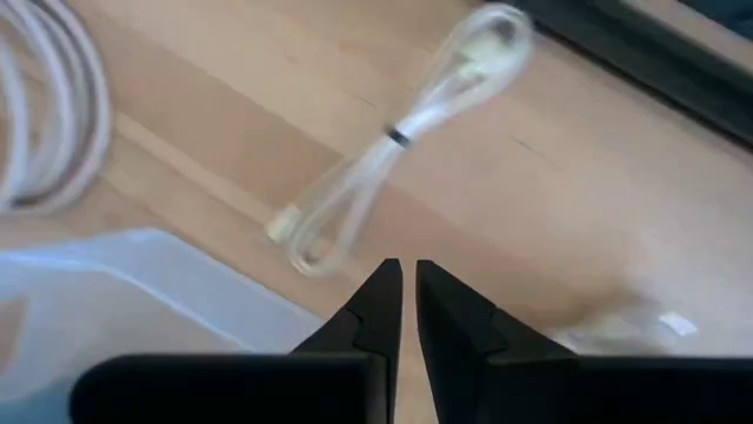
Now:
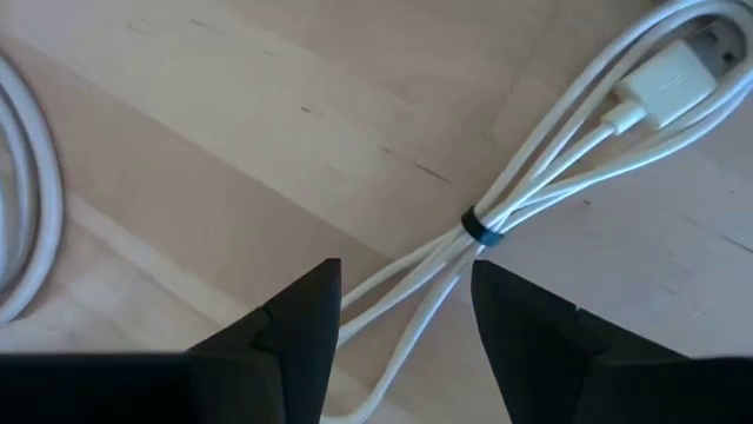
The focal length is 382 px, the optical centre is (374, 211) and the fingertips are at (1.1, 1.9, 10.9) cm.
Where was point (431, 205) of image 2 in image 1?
[369, 123]
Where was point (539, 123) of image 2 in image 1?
[422, 70]
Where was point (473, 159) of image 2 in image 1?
[393, 94]
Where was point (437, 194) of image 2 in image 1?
[373, 116]
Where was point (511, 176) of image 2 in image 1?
[413, 103]
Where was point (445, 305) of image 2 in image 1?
[379, 188]
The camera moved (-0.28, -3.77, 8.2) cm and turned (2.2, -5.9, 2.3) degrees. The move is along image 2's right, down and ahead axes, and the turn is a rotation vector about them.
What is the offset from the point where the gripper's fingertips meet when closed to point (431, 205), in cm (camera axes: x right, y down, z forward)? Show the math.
Same point in image 1: (369, 123)
Lens distortion: small
Corrected for the turn = (369, 123) rotated by (-2.2, 5.9, -2.3) degrees = (405, 138)
Disparity in y = 138 − 205 = -67 px
Pixels from centre = 138 − 211 = -73 px
Depth = (focal length × move down − pixels from centre × move ahead) ÷ disparity = (382 × (-3.77) − (-73) × 8.2) ÷ (-67) = (-1440.14 − (-598.6)) ÷ (-67) = -841.54 ÷ (-67) = 12.6 cm
Right of the camera = (x − centre x) × depth ÷ focal length = (431 − 374) × 12.6 ÷ 382 = 1.9 cm
Down from the camera = (y − centre y) × depth ÷ focal length = (205 − 211) × 12.6 ÷ 382 = -0.2 cm
Offset = (right, down, depth) − fingertips = (1.9, -0.2, 12.6) − (1.1, 1.9, 10.9) = (0.8, -2.1, 1.7) cm
Between the fingers? no
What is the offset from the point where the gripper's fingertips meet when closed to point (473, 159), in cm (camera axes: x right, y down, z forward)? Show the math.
Same point in image 1: (393, 94)
Lens distortion: small
Corrected for the turn = (393, 94) rotated by (-2.2, 5.9, -2.3) degrees = (428, 107)
Disparity in y = 107 − 159 = -52 px
Pixels from centre = 107 − 211 = -104 px
Depth = (focal length × move down − pixels from centre × move ahead) ÷ disparity = (382 × (-3.77) − (-104) × 8.2) ÷ (-52) = (-1440.14 − (-852.8)) ÷ (-52) = -587.34 ÷ (-52) = 11.3 cm
Right of the camera = (x − centre x) × depth ÷ focal length = (473 − 374) × 11.3 ÷ 382 = 2.9 cm
Down from the camera = (y − centre y) × depth ÷ focal length = (159 − 211) × 11.3 ÷ 382 = -1.5 cm
Offset = (right, down, depth) − fingertips = (2.9, -1.5, 11.3) − (1.1, 1.9, 10.9) = (1.8, -3.4, 0.4) cm
Between the fingers? no
